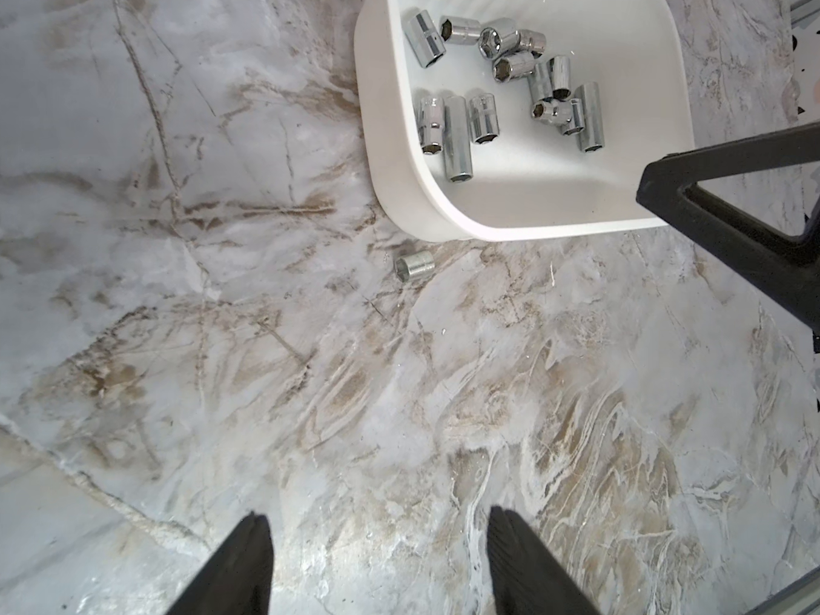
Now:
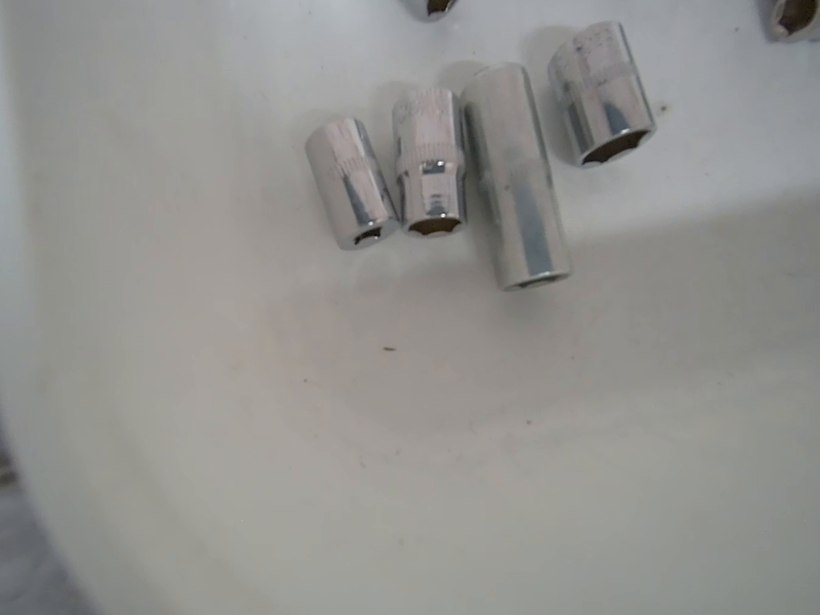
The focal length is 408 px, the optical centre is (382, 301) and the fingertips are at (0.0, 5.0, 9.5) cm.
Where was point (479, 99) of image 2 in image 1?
[450, 106]
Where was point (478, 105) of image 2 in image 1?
[449, 108]
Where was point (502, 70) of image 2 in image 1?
[459, 98]
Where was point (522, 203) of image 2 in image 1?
[461, 148]
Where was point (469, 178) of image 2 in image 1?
[441, 134]
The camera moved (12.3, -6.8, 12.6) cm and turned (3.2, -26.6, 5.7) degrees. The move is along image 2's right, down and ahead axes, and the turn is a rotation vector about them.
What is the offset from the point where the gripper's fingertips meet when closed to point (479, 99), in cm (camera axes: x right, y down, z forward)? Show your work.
Match in image 1: (450, 106)
Lens distortion: small
Without the rotation = (450, 106) rotated by (-3.2, 26.6, -5.7) degrees = (648, 81)
Parallax in x = 648 - 479 = 169 px
Pixels from centre = 648 - 382 = 266 px
Depth = (focal length * move right - pixels from centre * move ahead) / parallax = (408 * 12.3 - 266 * 12.6) / 169 = (5018.4 - 3351.6) / 169 = 1666.8 / 169 = 9.9 cm
Right of the camera: about 2.4 cm
Down from the camera: about -4.6 cm
Offset = (right, down, depth) - fingertips = (2.4, -4.6, 9.9) - (0.0, 5.0, 9.5) = (2.4, -9.6, 0.4) cm
Between the fingers? no
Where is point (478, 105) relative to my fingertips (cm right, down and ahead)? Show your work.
Match in image 1: (449, 108)
Lens distortion: small
Without the rotation = (449, 108) rotated by (-3.2, 26.6, -5.7) degrees = (647, 83)
Parallax in x = 647 - 478 = 169 px
Pixels from centre = 647 - 382 = 265 px
Depth = (focal length * move right - pixels from centre * move ahead) / parallax = (408 * 12.3 - 265 * 12.6) / 169 = (5018.4 - 3339) / 169 = 1679.4 / 169 = 9.9 cm
Right of the camera: about 2.3 cm
Down from the camera: about -4.5 cm
Offset = (right, down, depth) - fingertips = (2.3, -4.5, 9.9) - (0.0, 5.0, 9.5) = (2.3, -9.5, 0.4) cm
Between the fingers? no
